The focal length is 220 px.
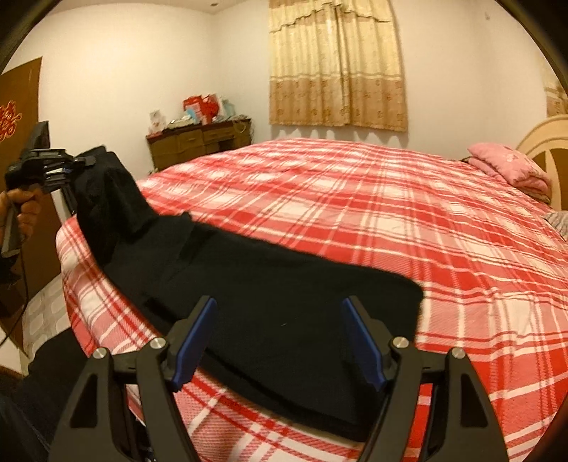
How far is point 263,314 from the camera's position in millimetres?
164

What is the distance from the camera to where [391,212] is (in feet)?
1.043

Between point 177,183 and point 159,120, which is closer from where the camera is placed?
point 177,183

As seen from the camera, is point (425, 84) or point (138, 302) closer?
point (138, 302)

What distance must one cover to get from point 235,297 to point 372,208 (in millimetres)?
270

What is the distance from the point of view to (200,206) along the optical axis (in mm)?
391

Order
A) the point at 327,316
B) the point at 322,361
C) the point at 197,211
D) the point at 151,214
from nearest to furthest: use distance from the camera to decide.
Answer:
the point at 322,361 → the point at 327,316 → the point at 151,214 → the point at 197,211

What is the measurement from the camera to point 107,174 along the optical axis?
244 mm

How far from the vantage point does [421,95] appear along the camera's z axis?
135.5cm

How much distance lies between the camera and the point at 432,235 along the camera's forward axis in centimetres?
25.2

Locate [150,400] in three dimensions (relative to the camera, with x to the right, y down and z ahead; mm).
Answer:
(-37, 47, 43)

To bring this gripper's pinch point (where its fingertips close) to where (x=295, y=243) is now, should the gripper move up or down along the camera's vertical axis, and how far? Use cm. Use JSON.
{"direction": "up", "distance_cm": 3.5}

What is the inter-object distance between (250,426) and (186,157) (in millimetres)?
2071

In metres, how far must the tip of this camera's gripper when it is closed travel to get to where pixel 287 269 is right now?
0.076

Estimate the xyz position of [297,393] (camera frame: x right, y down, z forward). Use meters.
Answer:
(0.013, 0.091, 0.109)

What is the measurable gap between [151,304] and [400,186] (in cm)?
51.7

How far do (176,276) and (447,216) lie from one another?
433 millimetres

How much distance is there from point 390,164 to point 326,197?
1.473ft

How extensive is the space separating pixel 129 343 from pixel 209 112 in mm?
2614

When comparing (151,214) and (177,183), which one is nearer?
(151,214)

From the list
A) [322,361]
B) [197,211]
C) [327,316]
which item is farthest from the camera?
[197,211]

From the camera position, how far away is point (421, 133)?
155.4cm

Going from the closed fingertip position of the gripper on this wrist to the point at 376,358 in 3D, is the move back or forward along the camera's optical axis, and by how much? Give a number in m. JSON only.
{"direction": "back", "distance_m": 0.063}

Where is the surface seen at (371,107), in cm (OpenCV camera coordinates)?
(91.6, -130.0, 164.8)

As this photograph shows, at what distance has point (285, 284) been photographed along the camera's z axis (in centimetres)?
18.9

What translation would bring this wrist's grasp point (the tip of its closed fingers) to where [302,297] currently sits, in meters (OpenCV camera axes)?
(0.020, 0.009, 0.046)

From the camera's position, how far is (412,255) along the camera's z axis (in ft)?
0.711
